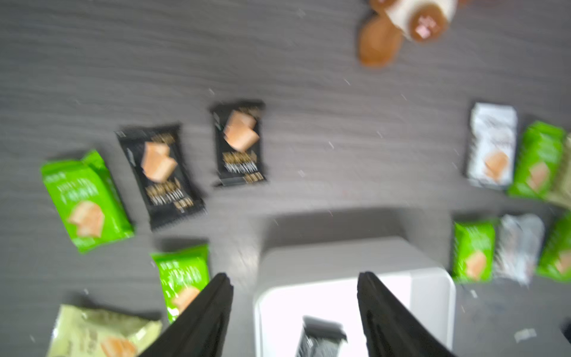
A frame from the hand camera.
The surface at (426, 193) — depth?
0.232 m.

What's the depth to the surface at (348, 325)?
0.239 m.

Need depth of the surface at (475, 316) from the camera.
0.262 m.

Which is nearer to us in this shot, the surface at (140, 28) or the surface at (441, 142)?
The surface at (140, 28).

Find the depth of the surface at (354, 139).
0.214 m.

I want to know how far the surface at (140, 28) is from the surface at (441, 142).
0.324 m.

